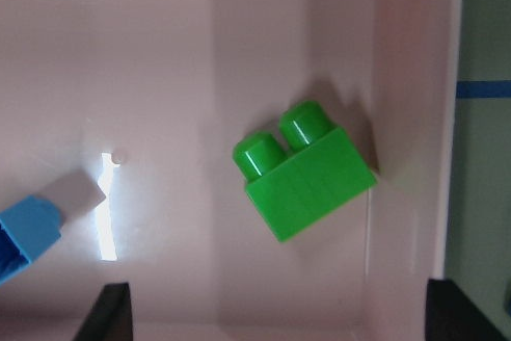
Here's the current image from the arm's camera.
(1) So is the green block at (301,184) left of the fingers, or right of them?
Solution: Right.
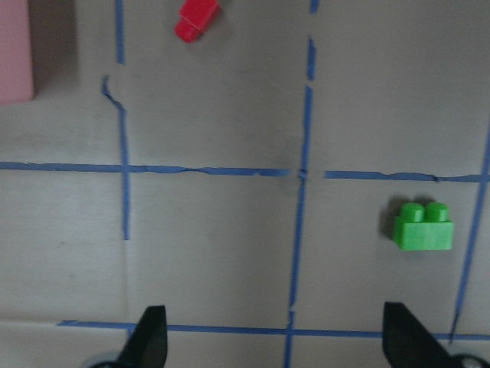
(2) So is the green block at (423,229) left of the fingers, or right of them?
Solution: Right.
